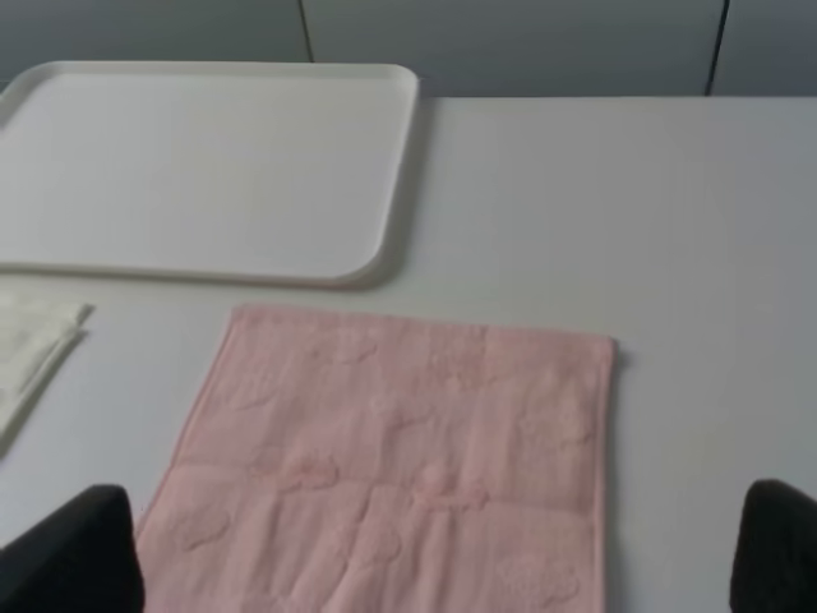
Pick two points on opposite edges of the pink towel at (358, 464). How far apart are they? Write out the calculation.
True size ≈ 23.4 cm
Edges: (174, 458), (602, 473)
Size in the image = sqrt((602 - 174)^2 + (473 - 458)^2) = 428 px
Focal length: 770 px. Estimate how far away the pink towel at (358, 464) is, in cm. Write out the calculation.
Distance = focal length * true size / size in the image = 770 * 23.4 / 428 = 42.1 cm
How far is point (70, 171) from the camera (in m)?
0.61
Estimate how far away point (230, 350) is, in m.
0.48
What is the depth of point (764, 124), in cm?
58.4
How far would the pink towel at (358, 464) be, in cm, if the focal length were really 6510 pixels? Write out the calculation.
Distance = focal length * true size / size in the image = 6510 * 23.4 / 428 = 355.9 cm
